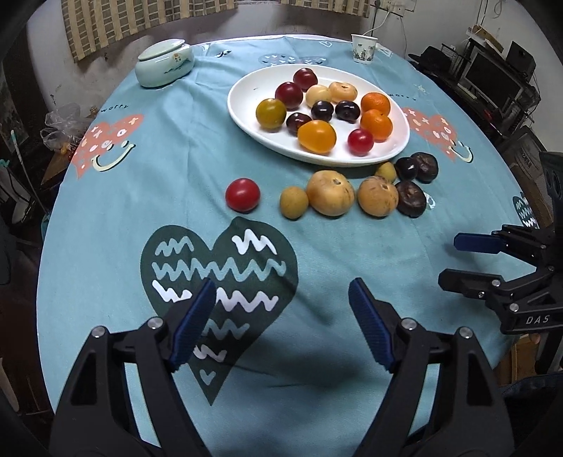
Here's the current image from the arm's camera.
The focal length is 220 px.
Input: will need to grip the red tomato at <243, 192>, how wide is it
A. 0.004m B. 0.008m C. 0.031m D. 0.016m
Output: C. 0.031m
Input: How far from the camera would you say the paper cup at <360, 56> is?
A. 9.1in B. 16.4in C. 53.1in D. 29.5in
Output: B. 16.4in
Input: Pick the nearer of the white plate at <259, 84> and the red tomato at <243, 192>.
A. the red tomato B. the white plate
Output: A. the red tomato
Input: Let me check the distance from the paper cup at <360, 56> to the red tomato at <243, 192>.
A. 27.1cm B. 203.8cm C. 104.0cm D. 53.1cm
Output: D. 53.1cm
